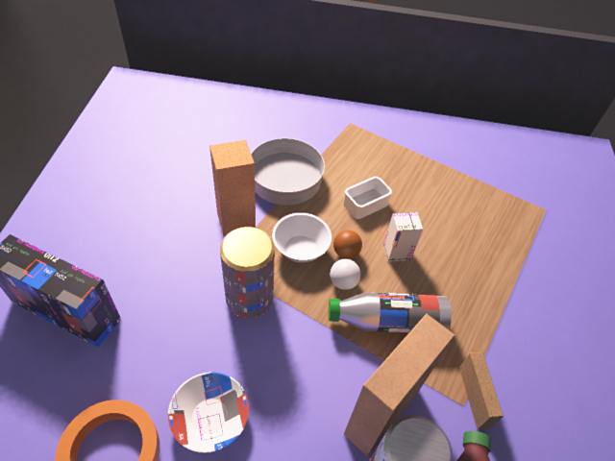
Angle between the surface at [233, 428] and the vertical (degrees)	49 degrees
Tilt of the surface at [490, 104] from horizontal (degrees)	90 degrees
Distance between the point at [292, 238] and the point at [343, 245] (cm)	8.6 cm
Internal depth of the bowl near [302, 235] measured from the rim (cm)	3.1 cm
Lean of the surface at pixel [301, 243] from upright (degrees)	90 degrees
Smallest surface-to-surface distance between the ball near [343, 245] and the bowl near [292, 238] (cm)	0.7 cm
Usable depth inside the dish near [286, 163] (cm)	3.0 cm
